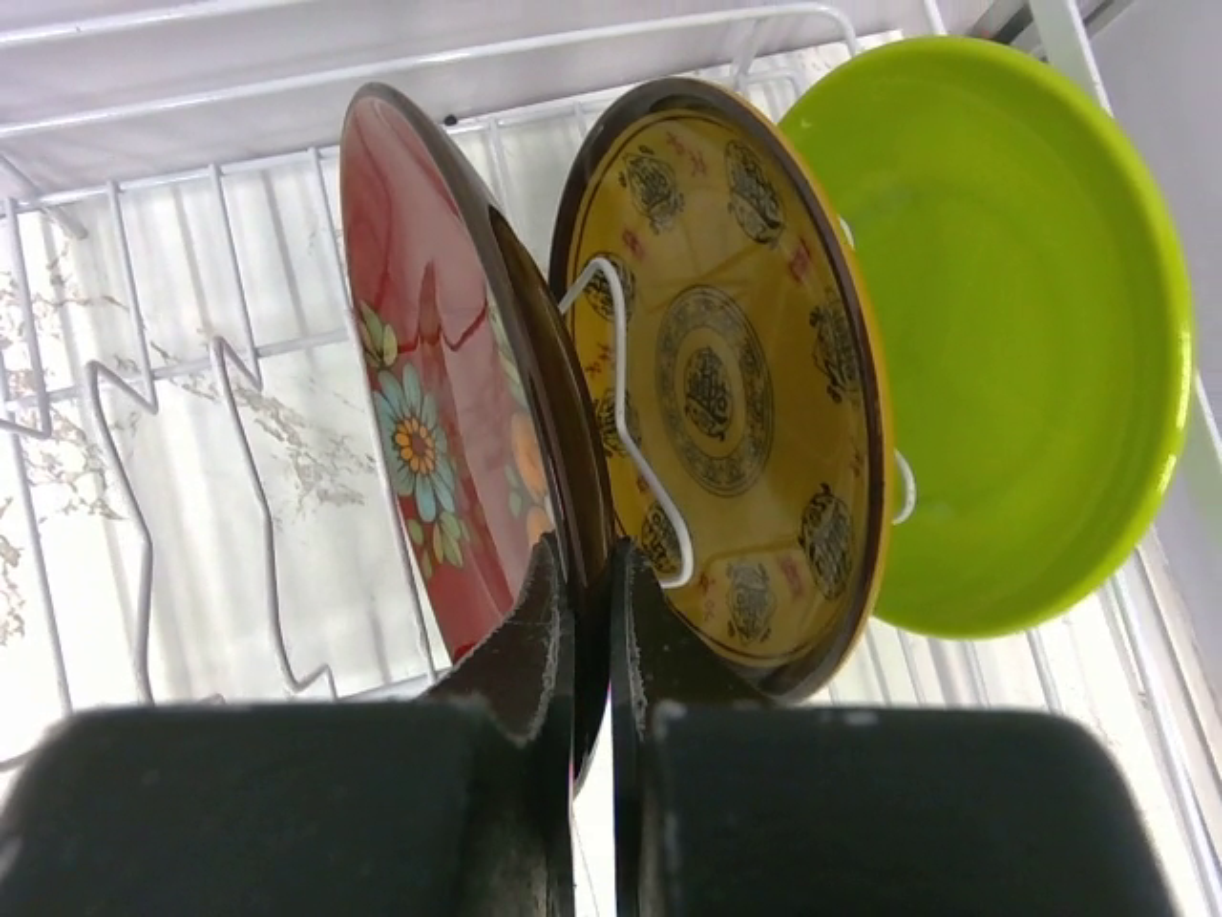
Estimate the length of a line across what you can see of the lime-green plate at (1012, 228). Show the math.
Actual size ≈ 12.6 cm
Edges: (952, 39), (1064, 609)
Size in the image = √((1064 − 952)² + (609 − 39)²) = 581 px
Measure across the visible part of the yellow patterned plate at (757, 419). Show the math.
Actual size ≈ 13.3 cm
Edges: (634, 90), (846, 651)
Size in the image = √((846 − 634)² + (651 − 90)²) = 600 px
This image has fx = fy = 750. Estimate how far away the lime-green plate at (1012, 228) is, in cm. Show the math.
Distance = focal length × actual size / size in the image = 750 × 12.6 / 581 = 16.3 cm
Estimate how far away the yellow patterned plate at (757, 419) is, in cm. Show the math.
Distance = focal length × actual size / size in the image = 750 × 13.3 / 600 = 16.6 cm
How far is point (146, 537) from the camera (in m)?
0.24
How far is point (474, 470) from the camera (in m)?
0.19
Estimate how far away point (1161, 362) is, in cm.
13.6
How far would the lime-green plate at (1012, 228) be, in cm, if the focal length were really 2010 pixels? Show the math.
Distance = focal length × actual size / size in the image = 2010 × 12.6 / 581 = 43.6 cm
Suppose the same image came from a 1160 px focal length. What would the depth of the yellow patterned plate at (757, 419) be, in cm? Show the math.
Distance = focal length × actual size / size in the image = 1160 × 13.3 / 600 = 25.7 cm
